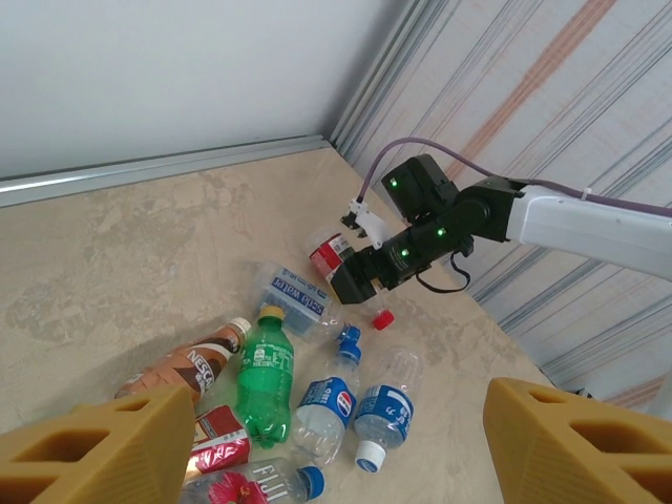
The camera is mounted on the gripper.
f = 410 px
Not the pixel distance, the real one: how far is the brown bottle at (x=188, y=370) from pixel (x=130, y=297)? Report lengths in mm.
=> 141 millimetres
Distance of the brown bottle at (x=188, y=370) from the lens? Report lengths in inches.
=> 15.8 inches
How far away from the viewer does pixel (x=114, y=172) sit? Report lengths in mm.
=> 589 millimetres
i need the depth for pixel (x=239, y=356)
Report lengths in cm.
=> 48.6 centimetres
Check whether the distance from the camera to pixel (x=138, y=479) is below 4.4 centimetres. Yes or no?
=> no
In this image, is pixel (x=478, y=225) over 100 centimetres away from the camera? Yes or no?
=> no
